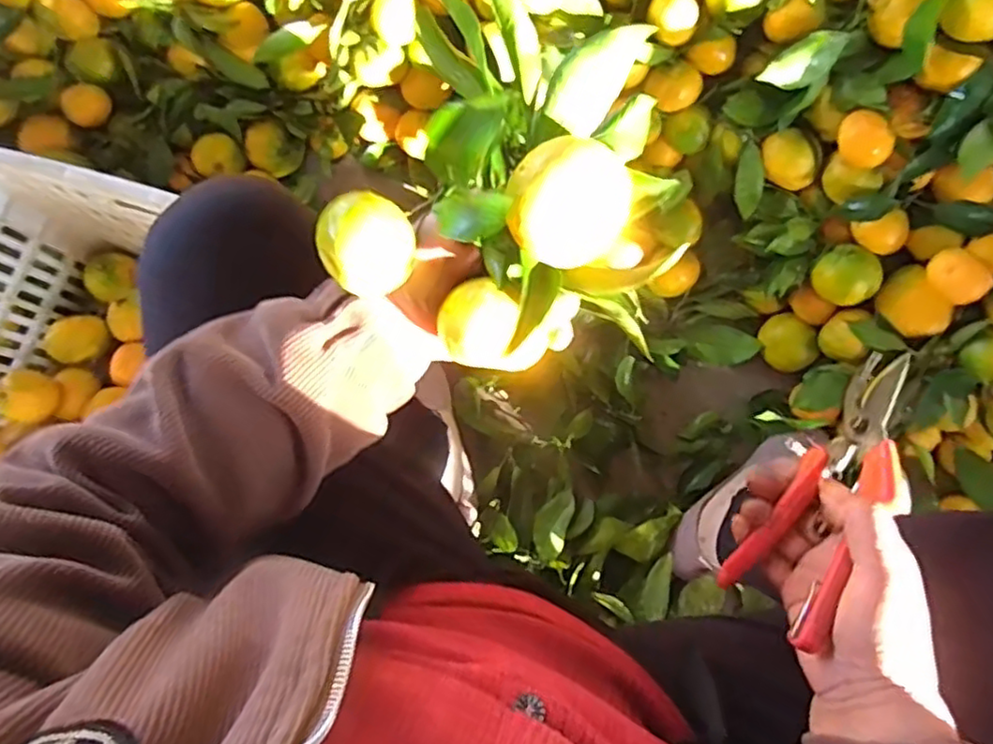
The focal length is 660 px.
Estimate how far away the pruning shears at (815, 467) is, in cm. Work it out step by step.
Edges: (900, 355), (738, 582)
True size across the line of sight ~ 16.7 cm
Size in the image = sqrt((900 - 738)**2 + (582 - 355)**2) = 279 px
Depth = focal length * true size / size in the image = 660 * 16.7 / 279 = 39.5 cm
